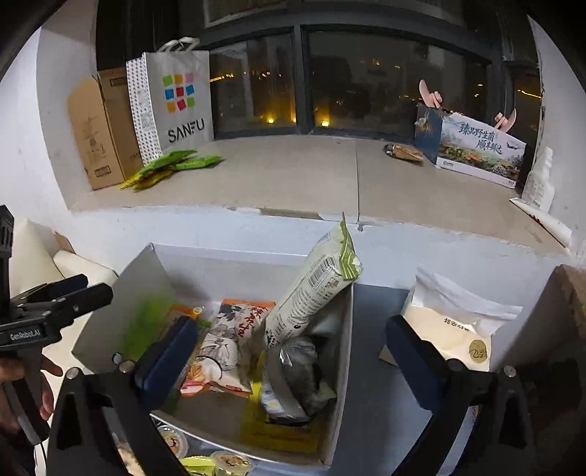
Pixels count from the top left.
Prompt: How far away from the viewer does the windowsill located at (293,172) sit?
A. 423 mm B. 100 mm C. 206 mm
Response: A

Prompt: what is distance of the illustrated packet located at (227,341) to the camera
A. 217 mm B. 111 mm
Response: A

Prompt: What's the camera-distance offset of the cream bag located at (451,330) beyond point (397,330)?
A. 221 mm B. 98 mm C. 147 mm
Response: B

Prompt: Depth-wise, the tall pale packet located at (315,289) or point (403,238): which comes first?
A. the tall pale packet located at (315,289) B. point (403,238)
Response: A

